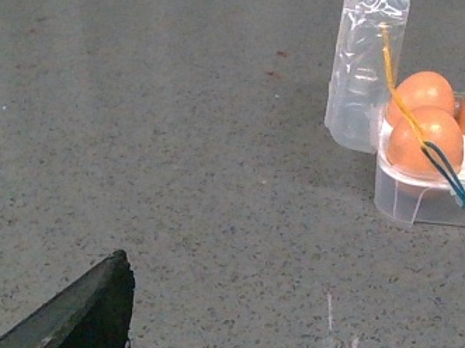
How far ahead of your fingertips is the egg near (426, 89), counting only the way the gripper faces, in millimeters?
Estimated 234 mm.

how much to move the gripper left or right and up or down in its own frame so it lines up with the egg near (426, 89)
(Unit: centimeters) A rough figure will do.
You'd move 6 cm to the right and 7 cm down.

